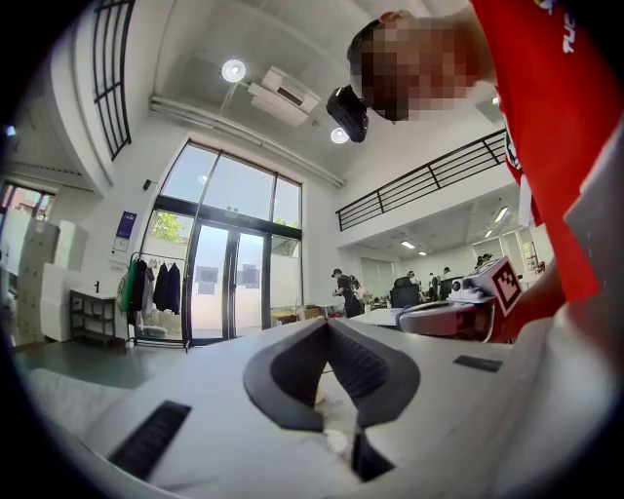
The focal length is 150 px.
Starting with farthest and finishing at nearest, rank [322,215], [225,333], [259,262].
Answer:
[322,215] > [259,262] > [225,333]

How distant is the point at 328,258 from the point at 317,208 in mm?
1466

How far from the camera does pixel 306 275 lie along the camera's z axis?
11.025 ft

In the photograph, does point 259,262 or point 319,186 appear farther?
point 319,186

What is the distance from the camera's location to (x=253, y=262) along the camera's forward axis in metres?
2.911

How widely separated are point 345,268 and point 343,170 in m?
3.297

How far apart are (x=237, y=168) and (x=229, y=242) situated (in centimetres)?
186.7

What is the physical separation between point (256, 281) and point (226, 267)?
0.657m

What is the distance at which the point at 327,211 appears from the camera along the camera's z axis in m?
4.360

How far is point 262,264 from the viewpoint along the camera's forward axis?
3012 mm

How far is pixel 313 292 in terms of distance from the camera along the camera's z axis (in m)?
3.324

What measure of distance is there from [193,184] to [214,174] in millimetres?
534

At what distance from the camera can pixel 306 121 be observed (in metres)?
3.233

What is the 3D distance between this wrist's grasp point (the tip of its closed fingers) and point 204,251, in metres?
3.045

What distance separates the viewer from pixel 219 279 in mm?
2391

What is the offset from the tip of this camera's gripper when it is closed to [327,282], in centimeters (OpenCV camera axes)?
(21.6, 85.1, 358.3)

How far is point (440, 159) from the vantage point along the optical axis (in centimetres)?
237.5

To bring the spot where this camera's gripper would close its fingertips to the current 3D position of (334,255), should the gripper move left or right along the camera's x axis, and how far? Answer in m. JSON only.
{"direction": "right", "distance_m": 0.460}

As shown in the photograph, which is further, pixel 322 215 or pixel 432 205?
pixel 322 215

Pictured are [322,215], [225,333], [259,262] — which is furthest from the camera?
[322,215]

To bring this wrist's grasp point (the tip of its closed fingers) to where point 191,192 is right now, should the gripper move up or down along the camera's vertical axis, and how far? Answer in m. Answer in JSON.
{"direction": "up", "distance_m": 1.120}

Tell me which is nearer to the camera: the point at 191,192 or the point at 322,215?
the point at 191,192

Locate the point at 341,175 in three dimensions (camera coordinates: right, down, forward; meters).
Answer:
(0.797, -2.425, 4.725)

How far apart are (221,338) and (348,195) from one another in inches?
188.26

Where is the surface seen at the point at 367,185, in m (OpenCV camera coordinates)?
(1.385, -1.744, 3.917)

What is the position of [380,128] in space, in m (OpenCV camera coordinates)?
(1.876, -3.583, 3.540)

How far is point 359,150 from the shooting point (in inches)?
164.19
